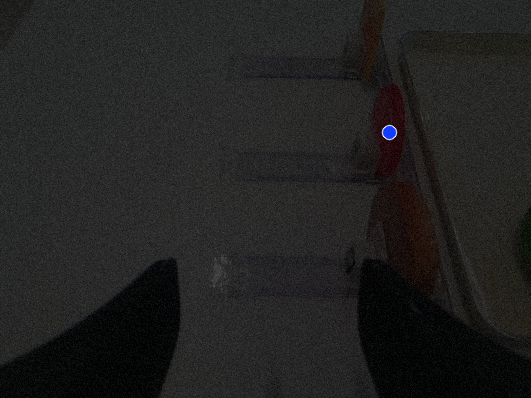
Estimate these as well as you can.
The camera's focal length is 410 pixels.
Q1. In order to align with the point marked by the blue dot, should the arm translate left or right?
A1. right

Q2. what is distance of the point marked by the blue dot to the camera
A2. 31.0 cm

